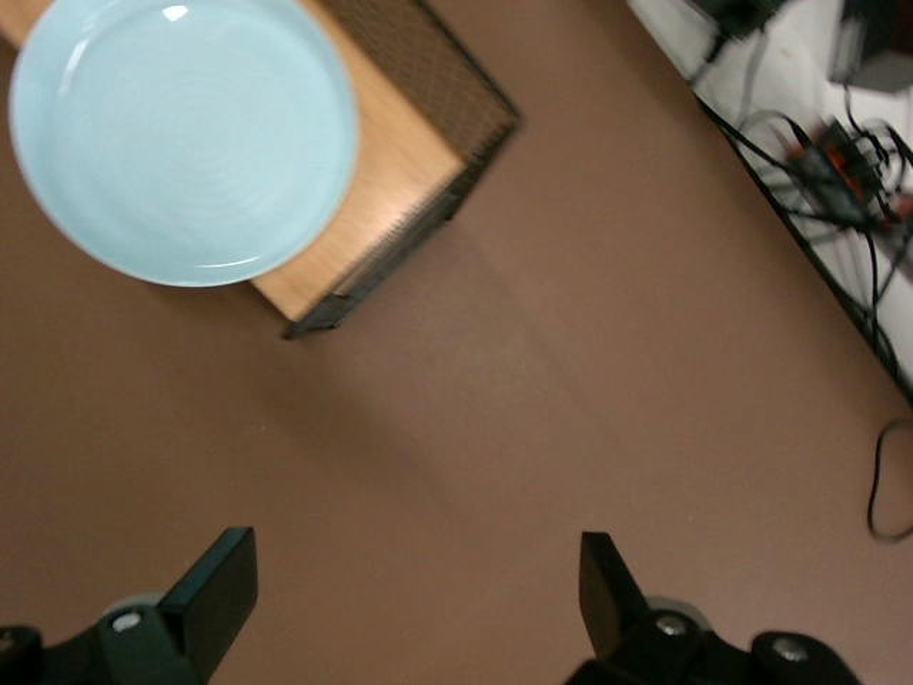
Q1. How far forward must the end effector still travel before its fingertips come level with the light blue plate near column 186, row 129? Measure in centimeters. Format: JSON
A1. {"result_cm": 18.7}

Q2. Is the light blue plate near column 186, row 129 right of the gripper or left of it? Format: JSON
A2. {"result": "left"}

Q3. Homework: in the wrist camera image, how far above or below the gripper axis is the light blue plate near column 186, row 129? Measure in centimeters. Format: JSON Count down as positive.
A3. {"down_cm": -16.9}

